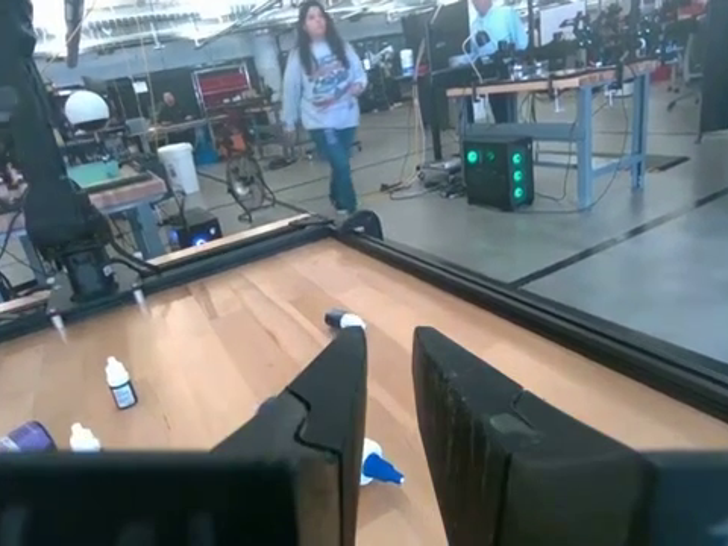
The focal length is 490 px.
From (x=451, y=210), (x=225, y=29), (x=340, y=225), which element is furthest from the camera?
(x=225, y=29)

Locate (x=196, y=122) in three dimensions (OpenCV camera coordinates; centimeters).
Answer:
(-142.9, -128.5, 415.3)

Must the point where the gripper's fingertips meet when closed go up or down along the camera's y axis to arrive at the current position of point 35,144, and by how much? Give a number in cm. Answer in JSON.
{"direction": "up", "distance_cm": 17.7}

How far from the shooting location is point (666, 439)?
0.314 m

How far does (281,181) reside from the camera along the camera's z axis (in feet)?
13.988

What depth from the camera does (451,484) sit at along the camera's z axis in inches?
3.35

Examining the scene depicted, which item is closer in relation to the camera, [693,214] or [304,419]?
[304,419]

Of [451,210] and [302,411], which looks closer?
[302,411]

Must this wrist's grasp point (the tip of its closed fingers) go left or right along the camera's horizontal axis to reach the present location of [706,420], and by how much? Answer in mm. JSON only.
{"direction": "right", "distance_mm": 213}

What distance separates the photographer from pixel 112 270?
70.4 centimetres

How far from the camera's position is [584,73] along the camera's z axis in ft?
9.478

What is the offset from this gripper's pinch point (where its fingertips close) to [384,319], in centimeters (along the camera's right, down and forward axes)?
(1.4, 3.0, 41.3)

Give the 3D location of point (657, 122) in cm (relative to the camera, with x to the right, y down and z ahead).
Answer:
(250.9, -129.2, 428.7)

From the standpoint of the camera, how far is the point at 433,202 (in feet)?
12.976

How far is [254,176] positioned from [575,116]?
2.606 meters

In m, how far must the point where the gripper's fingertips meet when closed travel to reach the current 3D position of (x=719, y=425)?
0.311

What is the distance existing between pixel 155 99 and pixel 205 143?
0.517 meters

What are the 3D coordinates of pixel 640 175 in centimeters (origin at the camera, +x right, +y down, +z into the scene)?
(195.7, -69.3, 354.7)

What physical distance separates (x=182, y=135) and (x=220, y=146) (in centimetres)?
32.2

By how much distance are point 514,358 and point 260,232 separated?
551 mm

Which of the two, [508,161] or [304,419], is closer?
[304,419]

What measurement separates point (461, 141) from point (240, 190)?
1835mm

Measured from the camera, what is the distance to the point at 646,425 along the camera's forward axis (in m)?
0.326

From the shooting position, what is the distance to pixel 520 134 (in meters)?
3.328

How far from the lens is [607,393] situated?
14.20 inches

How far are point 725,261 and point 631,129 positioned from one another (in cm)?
149.6

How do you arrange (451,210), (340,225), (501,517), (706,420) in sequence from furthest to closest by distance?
(451,210) > (340,225) > (706,420) > (501,517)
